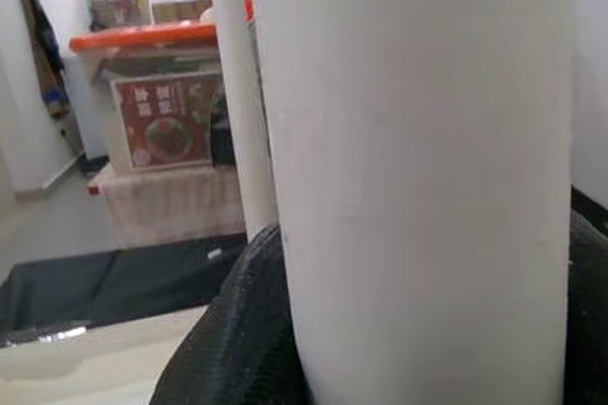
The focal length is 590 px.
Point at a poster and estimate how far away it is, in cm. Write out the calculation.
Location: (164, 110)
Edge pixels: (165, 75), (174, 165)
Apparent span = √((174 − 165)² + (165 − 75)²) = 90 px
Actual span ≈ 18.8 cm
Distance from the camera = focal length × actual span ÷ apparent span = 590 × 18.8 ÷ 90 = 123.2 cm
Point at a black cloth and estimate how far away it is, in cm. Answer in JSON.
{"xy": [92, 290], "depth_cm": 79.6}
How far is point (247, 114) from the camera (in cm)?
51.6
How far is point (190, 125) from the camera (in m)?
1.220
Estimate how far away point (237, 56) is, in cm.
49.3
